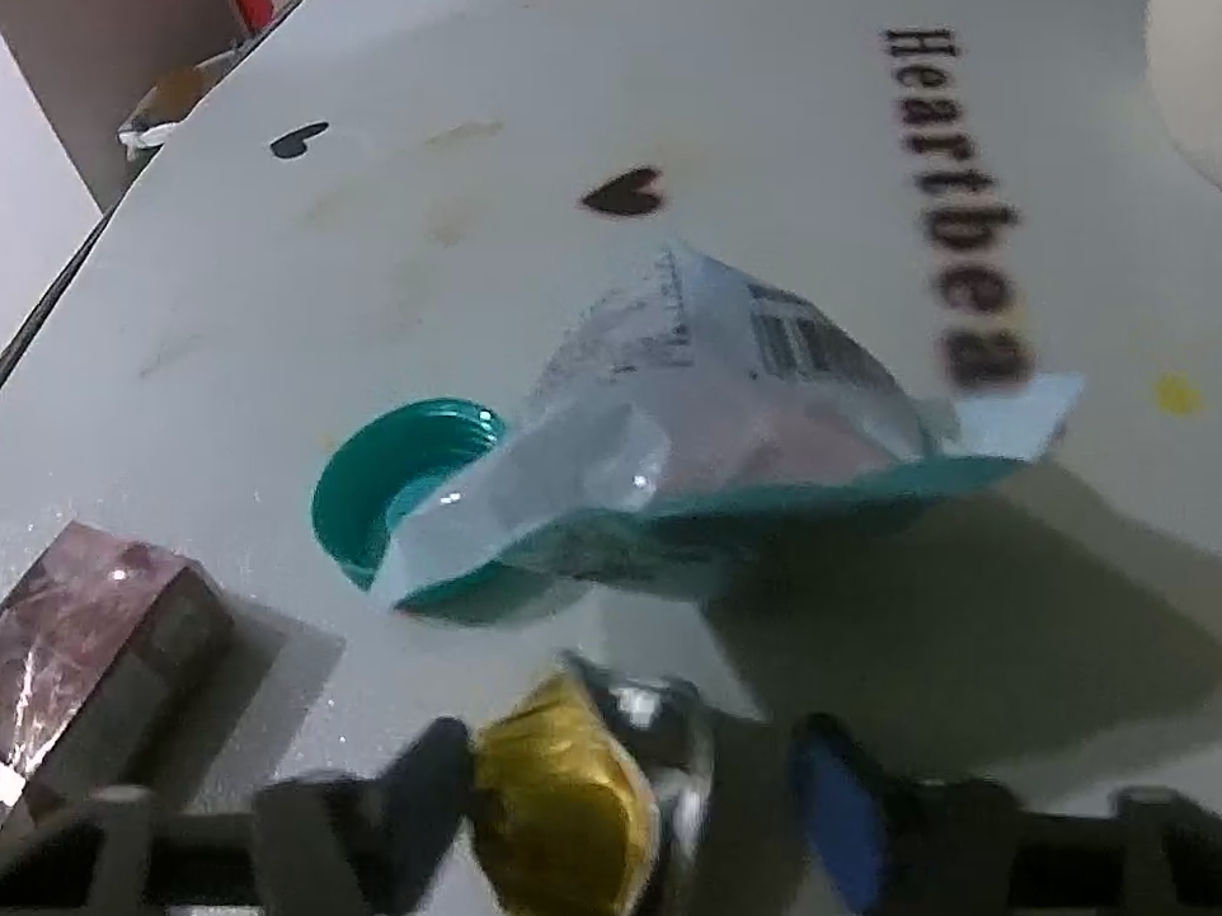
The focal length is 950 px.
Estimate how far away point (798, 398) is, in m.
0.145
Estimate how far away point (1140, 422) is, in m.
0.197
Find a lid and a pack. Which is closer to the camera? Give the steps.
Lid: at (375, 485), depth ≈ 21.7 cm
Pack: at (71, 652), depth ≈ 18.3 cm
Compare the depths: 18.3 < 21.7
Closer: pack
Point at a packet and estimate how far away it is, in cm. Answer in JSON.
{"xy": [694, 409], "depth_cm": 14.4}
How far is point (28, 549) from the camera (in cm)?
24.2
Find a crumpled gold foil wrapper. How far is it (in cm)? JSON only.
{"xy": [565, 804], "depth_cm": 12.9}
